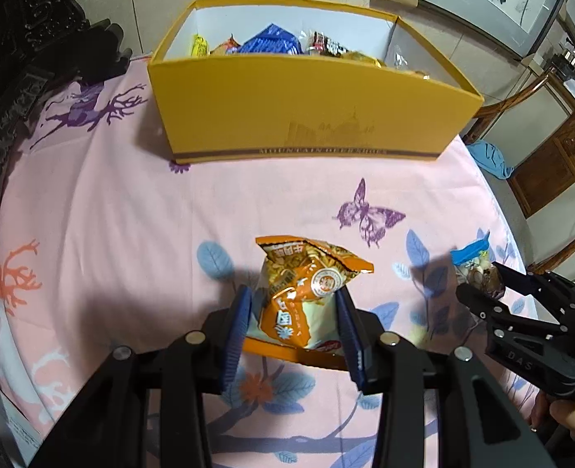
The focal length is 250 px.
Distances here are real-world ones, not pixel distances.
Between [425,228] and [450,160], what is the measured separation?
5.47 inches

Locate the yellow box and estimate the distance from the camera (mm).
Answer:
[308,108], 193 mm

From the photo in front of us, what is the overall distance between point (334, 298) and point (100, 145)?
1.050 feet

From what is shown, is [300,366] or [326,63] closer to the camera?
[326,63]

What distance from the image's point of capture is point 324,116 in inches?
8.04

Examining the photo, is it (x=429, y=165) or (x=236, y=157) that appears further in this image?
(x=429, y=165)

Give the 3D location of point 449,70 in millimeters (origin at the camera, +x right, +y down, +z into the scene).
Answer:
(200, -199, 216)

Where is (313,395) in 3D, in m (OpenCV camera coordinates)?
(0.020, 0.126, 0.169)

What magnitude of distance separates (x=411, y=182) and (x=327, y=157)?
10.5cm

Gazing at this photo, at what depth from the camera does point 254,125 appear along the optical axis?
0.667ft

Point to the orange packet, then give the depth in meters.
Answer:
(307, 289), 0.105 meters

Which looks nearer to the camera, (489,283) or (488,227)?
(489,283)

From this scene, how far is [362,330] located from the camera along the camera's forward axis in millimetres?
82

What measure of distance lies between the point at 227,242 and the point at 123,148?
183 millimetres

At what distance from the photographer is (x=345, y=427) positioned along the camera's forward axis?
0.158 metres

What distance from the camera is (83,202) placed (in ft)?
0.685

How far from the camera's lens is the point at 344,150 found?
0.829 ft

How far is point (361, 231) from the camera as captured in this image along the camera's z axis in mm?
233

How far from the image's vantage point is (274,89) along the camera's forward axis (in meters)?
0.169
